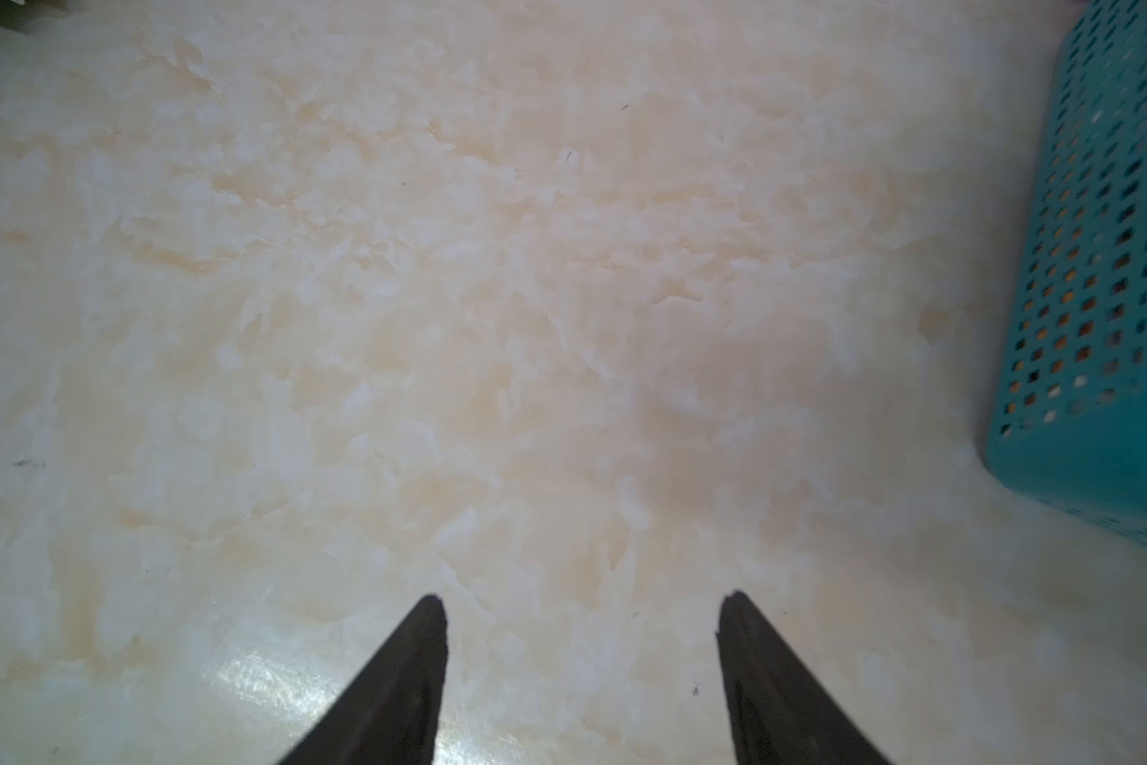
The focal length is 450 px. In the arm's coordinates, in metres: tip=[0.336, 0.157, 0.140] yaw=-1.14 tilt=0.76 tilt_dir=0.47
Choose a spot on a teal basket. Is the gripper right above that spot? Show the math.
Teal basket: at (1091, 438)
Spot straight below the gripper: (585, 554)
Gap right in the image ≈ 0.190 m
Gap up in the image ≈ 0.042 m
Image right, in the arm's axes = (cos(yaw), sin(yaw)) = (cos(-1.14), sin(-1.14)) = (0.418, -0.909)
Image up, in the arm's axes = (-sin(yaw), cos(yaw)) = (0.909, 0.418)
Move = gap right × image right + gap up × image up = 0.190 × (0.418, -0.909) + 0.042 × (0.909, 0.418) = (0.118, -0.155) m
Target = tip + move = (0.336, 0.157) + (0.118, -0.155) = (0.454, 0.002) m
Length of the move = √(0.118² + (-0.155)²) = 0.195 m
Lined up (within 0.02 m)? 0.195 ≥ 0.02, so no
